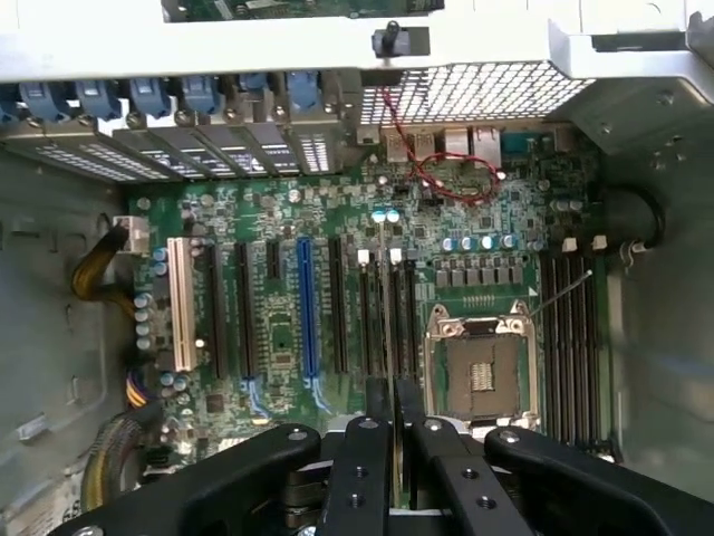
* **the spot at pixel [476, 195] z-depth:** 298mm
* **measured distance the spot at pixel [450, 125] to the spot at pixel [201, 109]:** 150mm
* **the spot at pixel [201, 109] z distance from camera:** 178mm
* **farthest of the spot at pixel [569, 84] and the spot at pixel [519, 289]:** the spot at pixel [519, 289]
